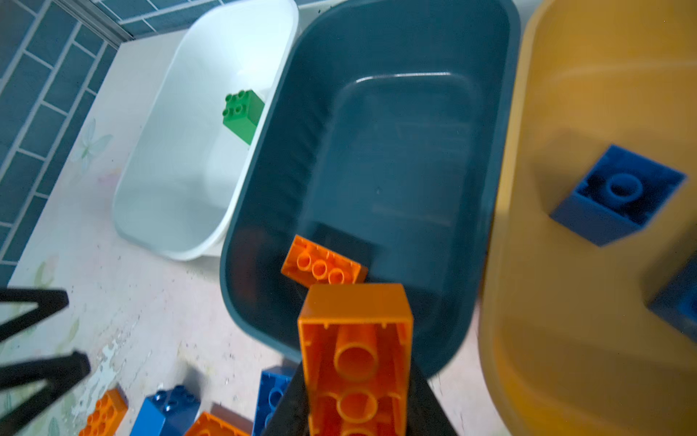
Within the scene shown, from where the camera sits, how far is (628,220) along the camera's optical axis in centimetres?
12.2

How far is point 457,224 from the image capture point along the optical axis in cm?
18.5

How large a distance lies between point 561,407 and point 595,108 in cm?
18.5

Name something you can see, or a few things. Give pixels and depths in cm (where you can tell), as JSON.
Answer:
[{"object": "orange brick", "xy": [354, 331]}, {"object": "teal tub", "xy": [396, 158], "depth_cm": 21.6}]

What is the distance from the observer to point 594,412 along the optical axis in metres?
0.136

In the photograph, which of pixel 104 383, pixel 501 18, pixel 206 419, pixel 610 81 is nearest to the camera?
pixel 501 18

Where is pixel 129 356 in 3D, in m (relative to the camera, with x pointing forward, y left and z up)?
(0.276, 0.255, -0.137)

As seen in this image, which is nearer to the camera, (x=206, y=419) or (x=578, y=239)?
(x=578, y=239)

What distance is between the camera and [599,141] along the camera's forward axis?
0.547 ft

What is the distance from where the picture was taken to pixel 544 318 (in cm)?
15.4

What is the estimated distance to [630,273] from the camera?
0.145 meters

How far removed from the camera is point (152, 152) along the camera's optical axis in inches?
10.21

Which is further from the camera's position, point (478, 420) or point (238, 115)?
point (238, 115)

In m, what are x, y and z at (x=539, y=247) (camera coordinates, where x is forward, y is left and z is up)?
(0.163, -0.123, -0.012)

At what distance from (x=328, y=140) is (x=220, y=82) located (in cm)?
17.0

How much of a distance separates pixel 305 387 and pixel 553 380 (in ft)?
0.509

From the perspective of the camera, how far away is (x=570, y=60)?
0.174 m

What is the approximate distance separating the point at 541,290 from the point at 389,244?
0.340ft
